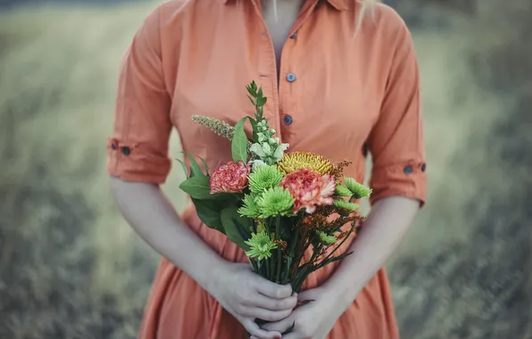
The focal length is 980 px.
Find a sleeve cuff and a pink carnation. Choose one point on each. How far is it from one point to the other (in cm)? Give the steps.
Sleeve cuff: at (136, 162), depth ≈ 156.9 cm
Pink carnation: at (309, 189), depth ≈ 128.9 cm
Offset in the image plane ≈ 26.6 cm
Depth offset = 156.9 - 128.9 = 28.0 cm
Straight-line distance = √(offset in the image plane² + depth offset²) = √(26.6² + 28.0²) = 38.6 cm
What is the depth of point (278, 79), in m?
1.51
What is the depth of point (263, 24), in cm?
152.5
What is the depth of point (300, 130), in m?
1.49
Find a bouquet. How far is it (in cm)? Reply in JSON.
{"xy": [274, 199], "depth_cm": 128.9}
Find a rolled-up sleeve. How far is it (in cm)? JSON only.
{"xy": [399, 129], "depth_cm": 156.1}
